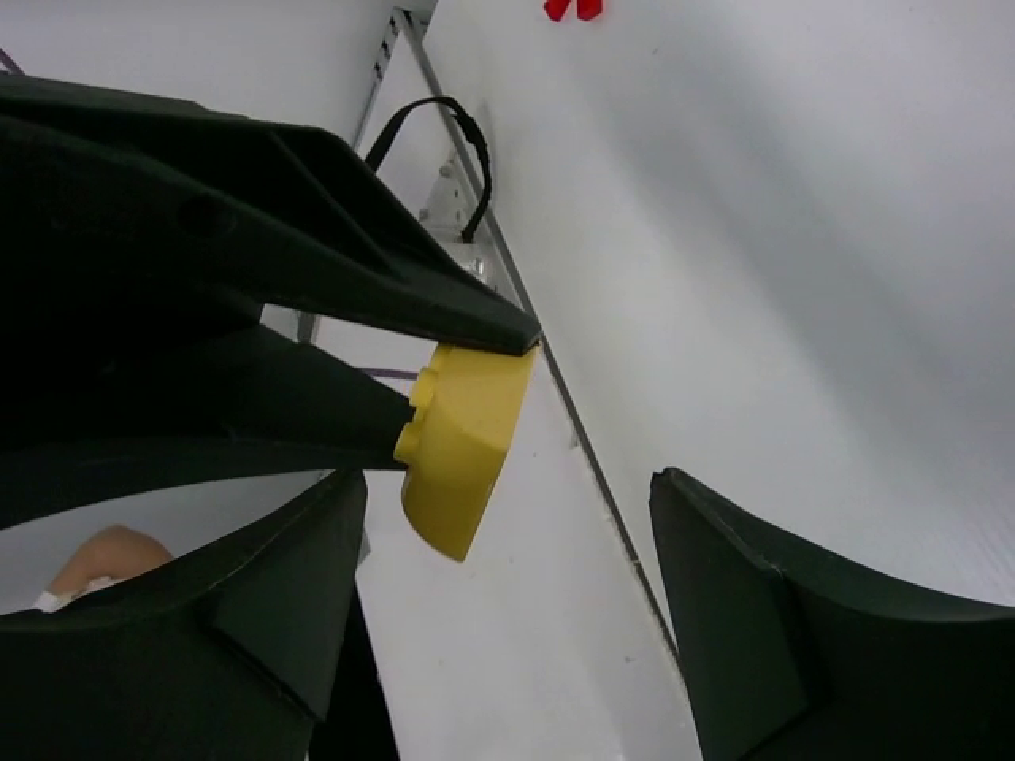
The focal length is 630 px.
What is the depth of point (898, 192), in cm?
28.9
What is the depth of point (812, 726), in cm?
7.0
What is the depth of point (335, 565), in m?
0.122
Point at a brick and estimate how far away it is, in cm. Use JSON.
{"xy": [463, 443], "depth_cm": 12.3}
